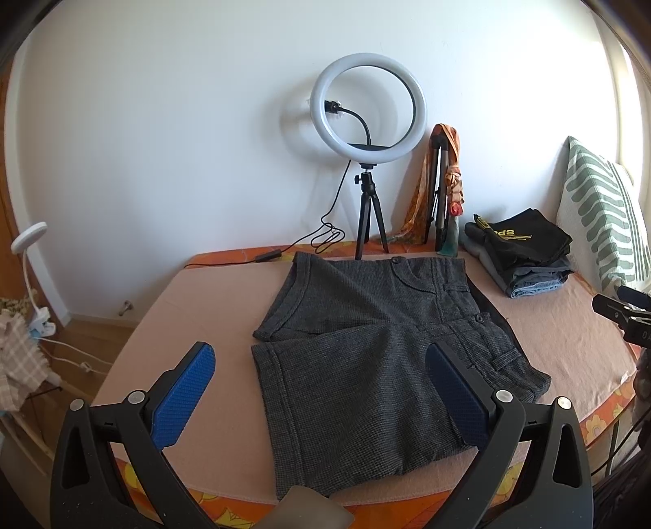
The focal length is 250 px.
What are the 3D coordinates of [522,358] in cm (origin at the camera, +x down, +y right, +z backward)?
(13.0, 29.6, -26.1)

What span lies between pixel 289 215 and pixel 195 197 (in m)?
0.273

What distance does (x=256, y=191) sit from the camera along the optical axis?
0.615 meters

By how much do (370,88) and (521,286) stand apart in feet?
1.818

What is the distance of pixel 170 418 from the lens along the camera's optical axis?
0.205 feet

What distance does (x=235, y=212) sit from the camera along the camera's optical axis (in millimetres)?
645

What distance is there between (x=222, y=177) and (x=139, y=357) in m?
0.476

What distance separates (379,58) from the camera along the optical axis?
1.164 feet

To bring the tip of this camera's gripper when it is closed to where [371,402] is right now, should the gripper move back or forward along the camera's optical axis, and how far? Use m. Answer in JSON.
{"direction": "forward", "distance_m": 0.113}

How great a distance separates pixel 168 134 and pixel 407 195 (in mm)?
674

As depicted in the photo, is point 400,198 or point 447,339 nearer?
point 447,339

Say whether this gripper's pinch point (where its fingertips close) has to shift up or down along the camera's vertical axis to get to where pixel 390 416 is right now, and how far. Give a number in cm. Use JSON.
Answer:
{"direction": "down", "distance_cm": 12.8}

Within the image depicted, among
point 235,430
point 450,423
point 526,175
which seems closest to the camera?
point 450,423

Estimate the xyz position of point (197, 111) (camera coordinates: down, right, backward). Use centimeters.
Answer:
(-40.5, -31.5, -49.3)

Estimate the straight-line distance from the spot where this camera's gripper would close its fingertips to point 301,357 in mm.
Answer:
209

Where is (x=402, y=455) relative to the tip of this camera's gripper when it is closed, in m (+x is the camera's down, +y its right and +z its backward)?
(0.160, 0.086, -0.070)

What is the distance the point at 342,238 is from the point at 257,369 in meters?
0.444

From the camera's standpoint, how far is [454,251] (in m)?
0.562

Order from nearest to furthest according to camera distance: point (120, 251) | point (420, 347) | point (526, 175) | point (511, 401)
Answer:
point (511, 401) → point (420, 347) → point (526, 175) → point (120, 251)

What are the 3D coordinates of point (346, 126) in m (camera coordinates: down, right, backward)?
(-0.338, 0.061, -0.523)

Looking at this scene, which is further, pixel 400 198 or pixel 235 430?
pixel 400 198

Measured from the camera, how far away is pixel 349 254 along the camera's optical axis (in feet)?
2.040

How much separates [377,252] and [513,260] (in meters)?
0.334

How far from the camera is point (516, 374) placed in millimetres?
244

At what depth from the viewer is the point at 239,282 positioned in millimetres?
544

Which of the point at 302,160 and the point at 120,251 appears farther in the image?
the point at 120,251

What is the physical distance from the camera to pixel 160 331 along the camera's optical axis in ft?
1.363
